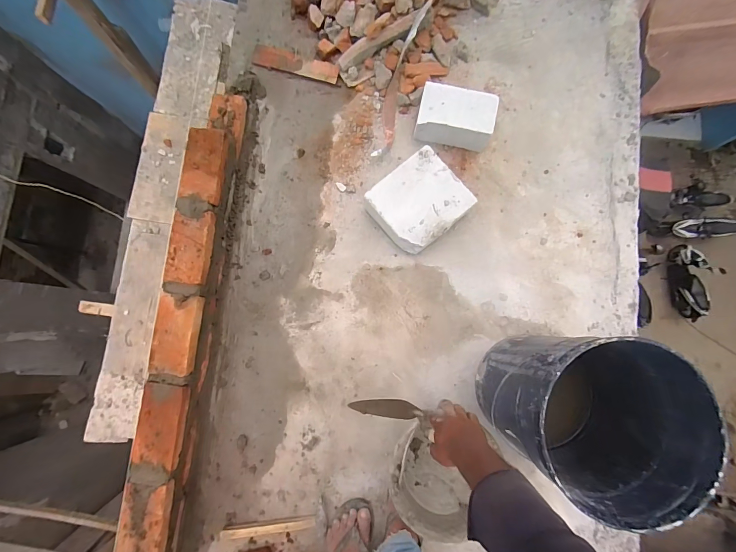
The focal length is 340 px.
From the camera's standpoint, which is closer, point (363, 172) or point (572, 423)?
point (572, 423)

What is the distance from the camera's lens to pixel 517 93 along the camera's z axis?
0.991m

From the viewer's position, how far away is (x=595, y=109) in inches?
38.97

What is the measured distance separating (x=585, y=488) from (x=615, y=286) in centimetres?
54.8

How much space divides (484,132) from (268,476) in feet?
3.430

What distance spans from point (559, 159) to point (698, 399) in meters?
0.695

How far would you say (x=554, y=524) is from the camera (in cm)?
34.3

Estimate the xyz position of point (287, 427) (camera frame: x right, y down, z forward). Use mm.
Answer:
(-208, 391, 878)

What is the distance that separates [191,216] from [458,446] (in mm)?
758

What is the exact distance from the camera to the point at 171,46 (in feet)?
4.920

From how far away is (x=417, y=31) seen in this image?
3.161 ft

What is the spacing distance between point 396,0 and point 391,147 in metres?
0.400

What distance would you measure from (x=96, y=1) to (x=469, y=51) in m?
2.022

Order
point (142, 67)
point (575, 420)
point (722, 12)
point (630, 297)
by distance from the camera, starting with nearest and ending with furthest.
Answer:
point (575, 420) → point (630, 297) → point (722, 12) → point (142, 67)

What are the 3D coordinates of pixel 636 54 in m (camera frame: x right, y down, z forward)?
(0.796, -0.655, 1.009)

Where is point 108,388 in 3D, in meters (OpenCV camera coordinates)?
(-1.018, 0.441, 1.342)

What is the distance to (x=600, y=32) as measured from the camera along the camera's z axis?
1.012 meters

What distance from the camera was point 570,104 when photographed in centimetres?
98.4

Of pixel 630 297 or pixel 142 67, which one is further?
pixel 142 67

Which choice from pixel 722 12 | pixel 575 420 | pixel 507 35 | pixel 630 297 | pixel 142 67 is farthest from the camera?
pixel 142 67

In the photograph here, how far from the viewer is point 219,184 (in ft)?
2.729

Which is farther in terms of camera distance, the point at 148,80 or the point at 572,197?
the point at 148,80

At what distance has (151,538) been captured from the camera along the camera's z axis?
730 mm
